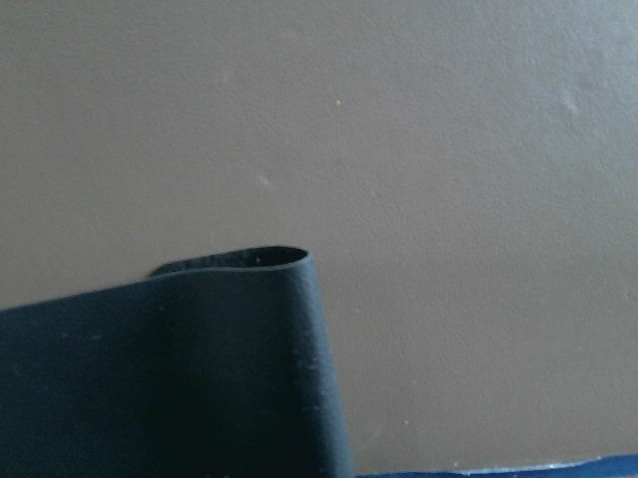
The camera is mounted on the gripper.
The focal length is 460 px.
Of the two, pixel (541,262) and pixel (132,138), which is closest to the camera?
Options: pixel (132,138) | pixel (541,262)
pixel (132,138)

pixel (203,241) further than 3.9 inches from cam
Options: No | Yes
Yes

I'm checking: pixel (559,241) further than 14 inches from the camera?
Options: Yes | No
No

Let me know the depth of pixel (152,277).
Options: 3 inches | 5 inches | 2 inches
5 inches

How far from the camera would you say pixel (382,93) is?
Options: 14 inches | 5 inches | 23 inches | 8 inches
5 inches

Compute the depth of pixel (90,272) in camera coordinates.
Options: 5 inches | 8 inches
5 inches

